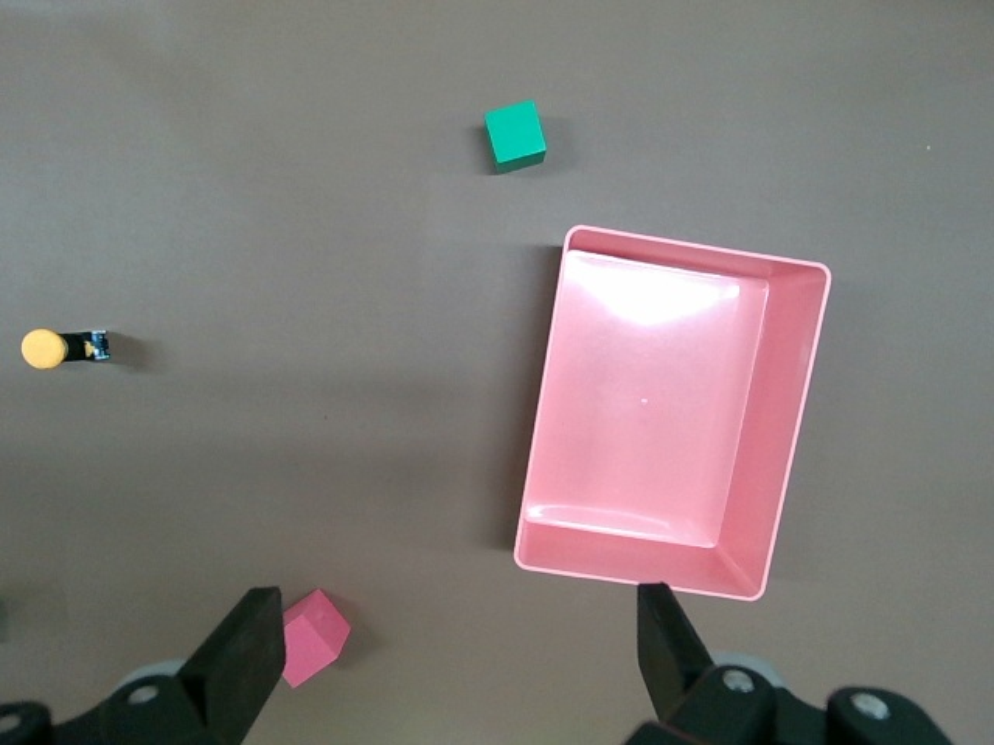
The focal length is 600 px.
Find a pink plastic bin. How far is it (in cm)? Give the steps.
Pixel: (681, 353)
Edge pixels: (541, 394), (796, 436)
Span in the image = √((796 - 541)² + (436 - 394)²) = 258 px
Real span ≈ 24.9 cm
Depth = focal length · real span / span in the image = 600 · 24.9 / 258 = 57.9 cm
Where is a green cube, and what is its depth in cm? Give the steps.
Pixel: (516, 135)
Edge pixels: (491, 142), (540, 130)
Span in the image = √((540 - 491)² + (142 - 130)²) = 50 px
Real span ≈ 4.8 cm
Depth = focal length · real span / span in the image = 600 · 4.8 / 50 = 57.6 cm
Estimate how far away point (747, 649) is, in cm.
67.6
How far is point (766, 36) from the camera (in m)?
0.595
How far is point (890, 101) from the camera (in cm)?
60.1
